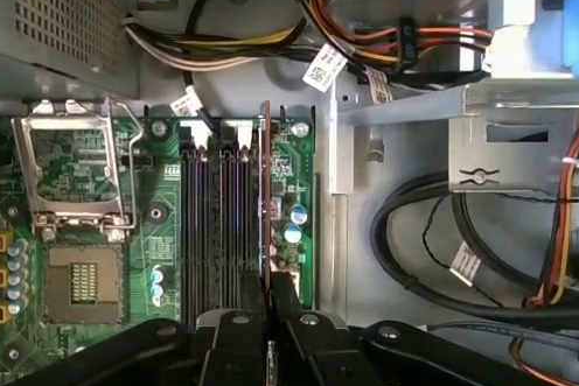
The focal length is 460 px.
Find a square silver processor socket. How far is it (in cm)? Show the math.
Pixel: (83, 283)
Opposite edges: (44, 284), (123, 284)
Size in the image = 123 - 44 = 79 px
Actual size ~ 4.1 cm
Distance from the camera = focal length * actual size / size in the image = 460 * 4.1 / 79 = 23.9 cm
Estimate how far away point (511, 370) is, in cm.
8.8
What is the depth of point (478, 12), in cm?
20.6
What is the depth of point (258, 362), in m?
0.09
